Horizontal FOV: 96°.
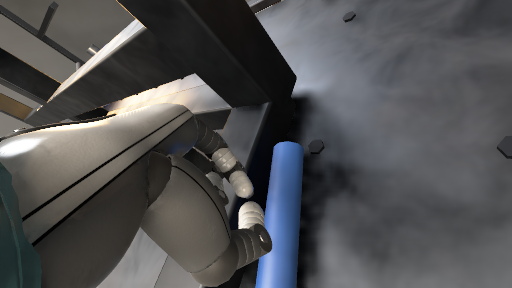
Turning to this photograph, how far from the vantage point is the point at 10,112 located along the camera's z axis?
90.6cm

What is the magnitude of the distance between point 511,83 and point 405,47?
8.9 cm

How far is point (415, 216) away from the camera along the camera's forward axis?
15.2cm

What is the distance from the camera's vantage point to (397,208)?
0.16m

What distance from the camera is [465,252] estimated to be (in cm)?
13.1

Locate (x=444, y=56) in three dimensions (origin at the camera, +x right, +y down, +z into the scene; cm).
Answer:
(16.1, -7.5, 19.6)

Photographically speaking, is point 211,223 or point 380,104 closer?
point 211,223

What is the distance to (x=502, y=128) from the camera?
14.9 centimetres

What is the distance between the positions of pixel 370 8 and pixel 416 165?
0.22m

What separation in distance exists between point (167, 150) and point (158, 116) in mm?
17

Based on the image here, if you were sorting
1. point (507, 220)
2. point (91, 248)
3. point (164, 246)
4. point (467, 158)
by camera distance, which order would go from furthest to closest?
point (467, 158) > point (507, 220) > point (164, 246) > point (91, 248)

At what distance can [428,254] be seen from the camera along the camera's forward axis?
13.9 centimetres

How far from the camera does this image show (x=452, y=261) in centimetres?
13.2

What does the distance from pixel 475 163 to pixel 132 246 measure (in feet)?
1.26

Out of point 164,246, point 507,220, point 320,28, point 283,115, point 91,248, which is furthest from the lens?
point 320,28

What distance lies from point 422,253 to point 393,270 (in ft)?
0.07

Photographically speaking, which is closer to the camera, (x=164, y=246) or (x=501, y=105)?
(x=164, y=246)

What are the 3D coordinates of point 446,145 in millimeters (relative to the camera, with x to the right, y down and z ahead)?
(134, 1, 162)

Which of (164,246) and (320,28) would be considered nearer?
(164,246)

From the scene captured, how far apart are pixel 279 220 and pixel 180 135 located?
0.357 ft

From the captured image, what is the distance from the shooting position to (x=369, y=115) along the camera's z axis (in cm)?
21.0

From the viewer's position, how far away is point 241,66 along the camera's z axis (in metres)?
0.20

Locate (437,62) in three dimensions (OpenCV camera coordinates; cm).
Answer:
(15.5, -7.0, 19.7)
